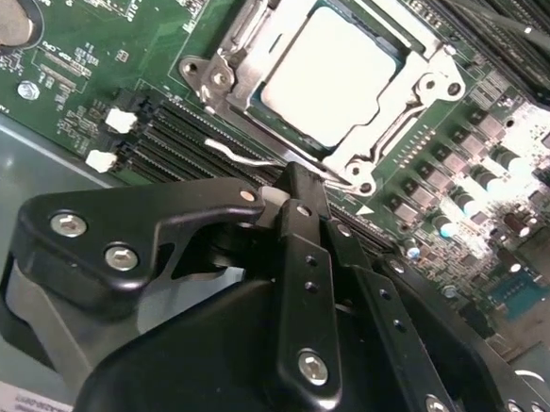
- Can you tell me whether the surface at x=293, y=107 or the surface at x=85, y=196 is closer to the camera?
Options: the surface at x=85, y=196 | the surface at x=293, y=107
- the surface at x=85, y=196
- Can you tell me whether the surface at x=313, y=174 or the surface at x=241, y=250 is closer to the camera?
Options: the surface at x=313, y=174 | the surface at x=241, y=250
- the surface at x=241, y=250
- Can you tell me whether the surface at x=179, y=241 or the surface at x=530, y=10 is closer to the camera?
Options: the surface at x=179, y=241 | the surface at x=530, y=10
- the surface at x=179, y=241
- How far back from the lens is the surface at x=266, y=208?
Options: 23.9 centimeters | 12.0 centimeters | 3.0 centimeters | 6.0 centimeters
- 12.0 centimeters
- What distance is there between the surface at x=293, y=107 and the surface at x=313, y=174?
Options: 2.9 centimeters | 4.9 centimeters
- 2.9 centimeters
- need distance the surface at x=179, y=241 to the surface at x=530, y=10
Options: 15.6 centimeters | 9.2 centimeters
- 15.6 centimeters
